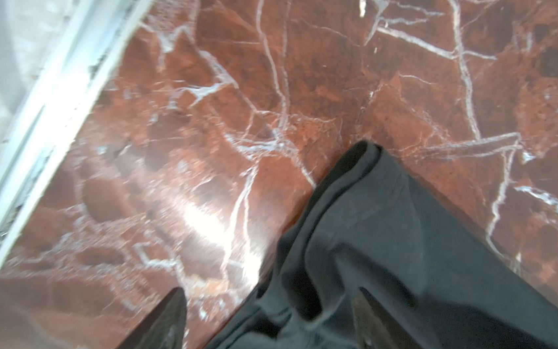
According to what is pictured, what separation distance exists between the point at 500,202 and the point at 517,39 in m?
0.094

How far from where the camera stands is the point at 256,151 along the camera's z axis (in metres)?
0.147

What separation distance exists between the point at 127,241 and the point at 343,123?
0.572ft

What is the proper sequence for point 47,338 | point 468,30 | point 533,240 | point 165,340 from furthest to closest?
point 47,338 → point 533,240 → point 468,30 → point 165,340

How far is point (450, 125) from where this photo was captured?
0.144 metres

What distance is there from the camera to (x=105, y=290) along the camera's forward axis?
171 millimetres

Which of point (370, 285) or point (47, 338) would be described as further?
point (47, 338)

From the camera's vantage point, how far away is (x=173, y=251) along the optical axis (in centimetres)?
16.4

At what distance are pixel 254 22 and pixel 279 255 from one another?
14.3 centimetres

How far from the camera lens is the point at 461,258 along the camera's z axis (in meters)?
0.158

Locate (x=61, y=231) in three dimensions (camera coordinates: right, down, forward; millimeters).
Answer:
(-164, 40, 161)

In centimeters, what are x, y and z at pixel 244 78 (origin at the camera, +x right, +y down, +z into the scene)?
(-2.2, -5.6, 13.8)

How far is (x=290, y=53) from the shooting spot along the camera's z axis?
135mm

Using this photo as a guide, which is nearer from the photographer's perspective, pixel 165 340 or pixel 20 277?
pixel 165 340

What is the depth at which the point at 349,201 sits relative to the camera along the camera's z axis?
5.74 inches

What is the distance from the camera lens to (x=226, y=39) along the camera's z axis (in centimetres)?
13.3

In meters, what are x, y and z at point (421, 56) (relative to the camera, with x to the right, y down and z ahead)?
(0.085, -0.066, 0.135)

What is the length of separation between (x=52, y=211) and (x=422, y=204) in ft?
0.866

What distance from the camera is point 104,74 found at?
13.8 cm

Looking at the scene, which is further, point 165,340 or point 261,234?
point 261,234

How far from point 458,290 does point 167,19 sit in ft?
0.839

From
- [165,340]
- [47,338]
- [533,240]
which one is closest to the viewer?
[165,340]

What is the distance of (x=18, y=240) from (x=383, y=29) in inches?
11.50
